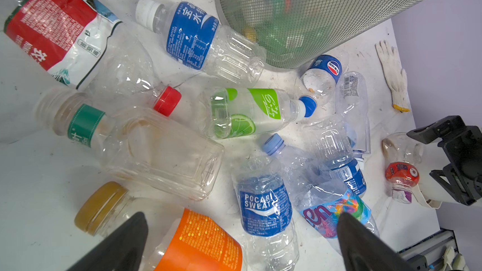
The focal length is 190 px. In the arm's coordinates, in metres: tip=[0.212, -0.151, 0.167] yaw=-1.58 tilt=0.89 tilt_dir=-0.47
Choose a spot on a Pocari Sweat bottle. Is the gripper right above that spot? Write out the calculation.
Pocari Sweat bottle: at (207, 46)
Where the gripper would land: (178, 199)
Gap right in the picture ≈ 0.006 m
Gap up in the picture ≈ 0.159 m
Picture right, in the arm's axes = (cos(yaw), sin(yaw)) = (cos(-1.58), sin(-1.58)) = (-0.009, -1.000)
Picture up, in the arm's axes = (-sin(yaw), cos(yaw)) = (1.000, -0.009)
Move = gap right * picture right + gap up * picture up = 0.006 * (-0.009, -1.000) + 0.159 * (1.000, -0.009) = (0.159, -0.007) m
New position = tip + move = (0.212, -0.151) + (0.159, -0.007) = (0.371, -0.158) m
Distance to move = sqrt(0.159^2 + (-0.007)^2) = 0.159 m
Lined up (within 0.02 m)? 0.159 >= 0.02, so no
